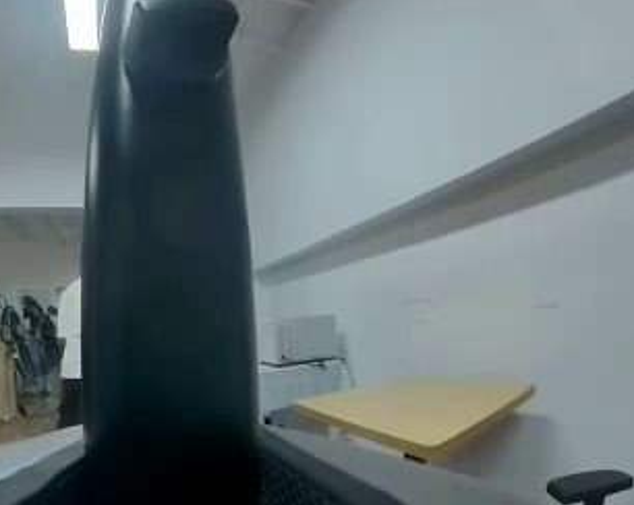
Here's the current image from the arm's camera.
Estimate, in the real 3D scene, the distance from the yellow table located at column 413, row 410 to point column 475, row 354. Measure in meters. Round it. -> About 0.6 meters, straight-line.
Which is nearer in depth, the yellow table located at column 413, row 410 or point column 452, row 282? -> The yellow table located at column 413, row 410.
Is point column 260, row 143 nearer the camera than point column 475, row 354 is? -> No
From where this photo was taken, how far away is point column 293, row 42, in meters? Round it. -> Looks like 2.3 meters.
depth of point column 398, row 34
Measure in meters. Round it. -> Approximately 1.5 meters.
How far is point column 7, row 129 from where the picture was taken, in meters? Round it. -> Around 2.0 meters.
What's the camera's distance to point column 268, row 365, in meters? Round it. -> The camera is 1.9 meters from point column 268, row 365.
